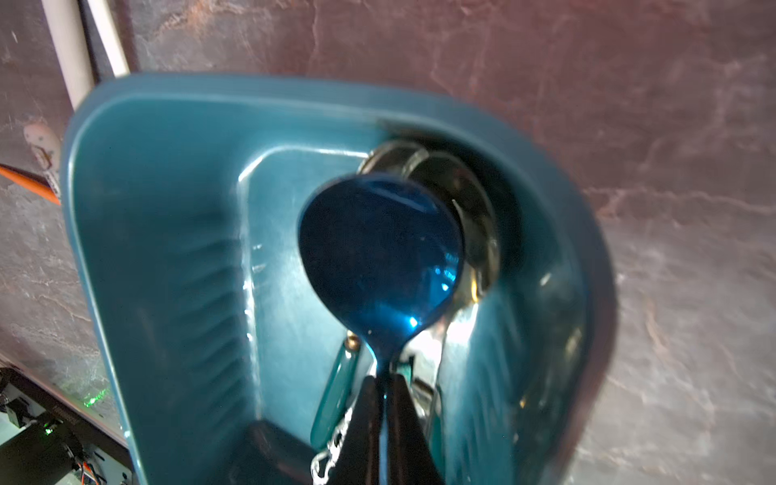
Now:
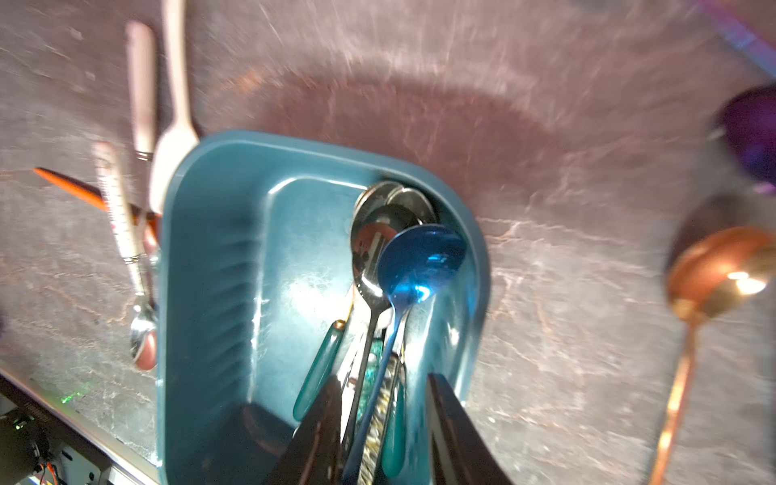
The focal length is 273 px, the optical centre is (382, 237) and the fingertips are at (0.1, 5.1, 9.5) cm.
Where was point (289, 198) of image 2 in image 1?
[267, 181]
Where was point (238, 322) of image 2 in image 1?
[230, 338]
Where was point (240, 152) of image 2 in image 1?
[150, 116]
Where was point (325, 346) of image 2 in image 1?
[338, 367]
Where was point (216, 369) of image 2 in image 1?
[210, 395]
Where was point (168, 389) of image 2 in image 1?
[138, 440]
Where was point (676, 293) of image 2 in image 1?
out of view
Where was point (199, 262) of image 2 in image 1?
[155, 279]
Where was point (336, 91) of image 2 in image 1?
[321, 5]
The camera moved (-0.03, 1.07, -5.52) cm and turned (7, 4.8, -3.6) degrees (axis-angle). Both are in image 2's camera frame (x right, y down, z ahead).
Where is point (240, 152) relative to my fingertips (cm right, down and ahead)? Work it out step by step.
In image 1: (150, 116)
Lens distortion: small
Corrected for the turn = (150, 116) rotated by (-7, -4.8, 3.6) degrees = (128, 131)
Parallax in x = 128 − 240 = -112 px
Pixels from centre = 128 − 382 = -254 px
Depth = (focal length × move right − pixels from centre × move ahead) / parallax = (273 × (-0.03) − (-254) × (-5.52)) / (-112) = (-8.19 − 1402.08) / (-112) = -1410.27 / (-112) = 12.6 cm
Right of the camera ≈ -6.6 cm
Down from the camera ≈ -3.7 cm
Offset = (right, down, depth) − fingertips = (-6.6, -3.7, 12.6) − (0.1, 5.1, 9.5) = (-6.7, -8.8, 3.1) cm
Between the fingers? no
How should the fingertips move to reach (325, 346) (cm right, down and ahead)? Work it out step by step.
In image 1: (338, 367)
Lens distortion: small
Corrected for the turn = (338, 367) rotated by (-7, -4.8, 3.6) degrees = (300, 410)
Parallax in y = 410 − 346 = 64 px
Pixels from centre = 410 − 237 = 173 px
Depth = (focal length × move down − pixels from centre × move ahead) / parallax = (273 × 1.07 − 173 × (-5.52)) / 64 = (292.11 − (-954.96)) / 64 = 1247.07 / 64 = 19.5 cm
Right of the camera ≈ -4.1 cm
Down from the camera ≈ 7.3 cm
Offset = (right, down, depth) − fingertips = (-4.1, 7.3, 19.5) − (0.1, 5.1, 9.5) = (-4.2, 2.2, 10.0) cm
Between the fingers? no
